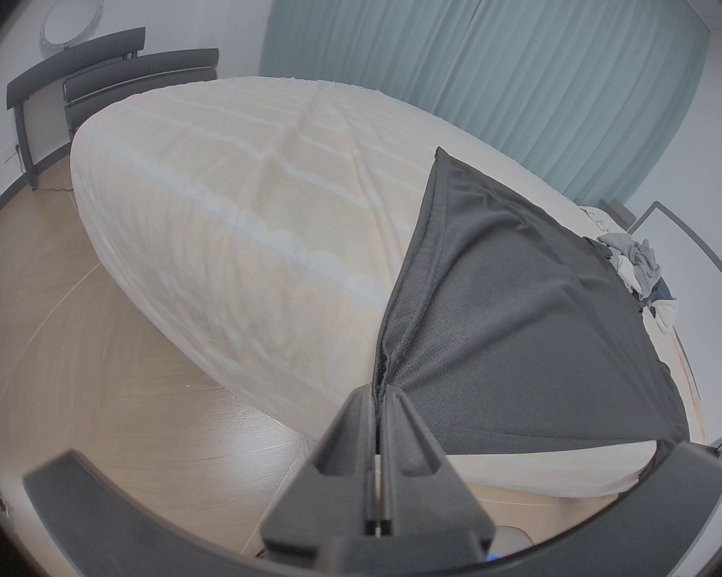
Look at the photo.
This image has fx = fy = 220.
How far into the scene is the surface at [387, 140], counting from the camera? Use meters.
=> approx. 0.307 meters
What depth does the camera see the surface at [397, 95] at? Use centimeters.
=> approx. 125.7 centimeters
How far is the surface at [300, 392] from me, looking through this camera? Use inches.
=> approx. 5.5 inches
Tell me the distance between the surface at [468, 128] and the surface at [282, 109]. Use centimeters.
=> approx. 154.0 centimeters
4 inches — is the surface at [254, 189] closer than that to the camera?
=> no
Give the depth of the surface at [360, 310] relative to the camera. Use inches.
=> approx. 4.7 inches
